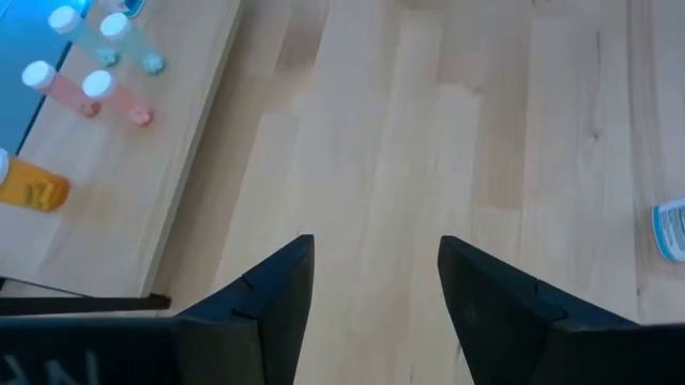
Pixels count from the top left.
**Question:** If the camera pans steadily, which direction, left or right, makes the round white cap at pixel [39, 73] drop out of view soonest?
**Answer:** right

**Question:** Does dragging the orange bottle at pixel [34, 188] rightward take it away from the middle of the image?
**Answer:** no

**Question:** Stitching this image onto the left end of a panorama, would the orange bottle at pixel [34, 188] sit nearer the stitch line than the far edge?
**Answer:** no

